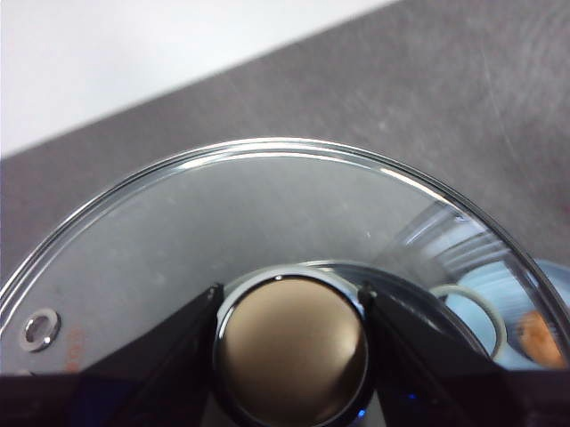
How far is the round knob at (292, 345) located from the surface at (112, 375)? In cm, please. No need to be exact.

4

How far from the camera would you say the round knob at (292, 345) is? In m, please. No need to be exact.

0.10

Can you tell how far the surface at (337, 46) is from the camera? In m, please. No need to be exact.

0.74

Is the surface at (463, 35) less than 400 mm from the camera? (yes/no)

no

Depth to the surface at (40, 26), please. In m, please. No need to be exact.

0.54

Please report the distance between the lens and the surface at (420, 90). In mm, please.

657

